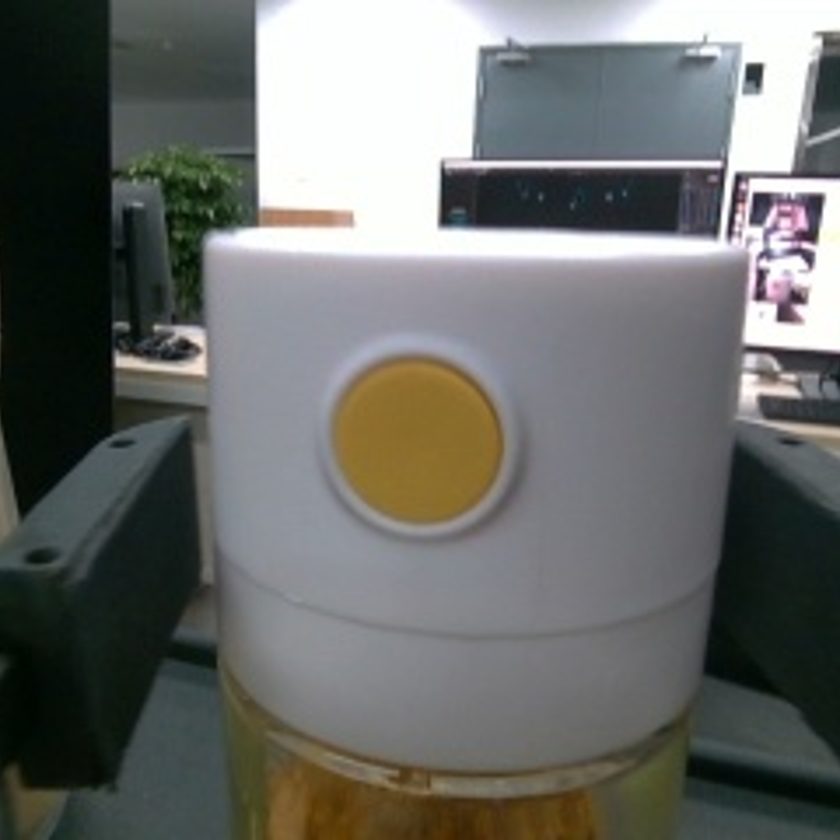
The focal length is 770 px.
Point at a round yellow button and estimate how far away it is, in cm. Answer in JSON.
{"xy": [414, 428], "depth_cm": 5.9}
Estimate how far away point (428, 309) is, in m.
0.057
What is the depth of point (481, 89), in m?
3.094
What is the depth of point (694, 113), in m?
2.814
